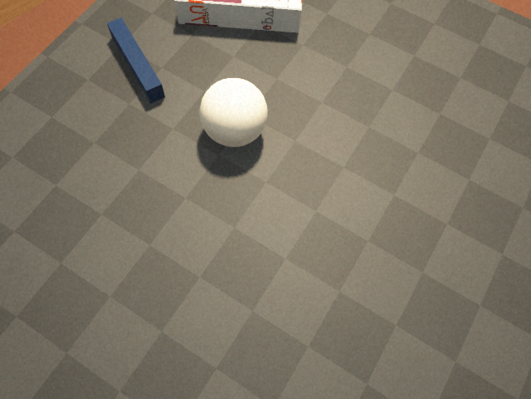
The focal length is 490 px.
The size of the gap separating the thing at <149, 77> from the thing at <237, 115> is 0.032m.
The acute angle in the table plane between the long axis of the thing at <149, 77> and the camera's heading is 34°.
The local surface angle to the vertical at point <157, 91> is 1°.
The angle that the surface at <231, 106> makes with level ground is 25°.
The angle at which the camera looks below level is 66°.
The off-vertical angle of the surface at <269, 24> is 0°.
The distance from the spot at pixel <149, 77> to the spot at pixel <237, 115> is 0.073m.
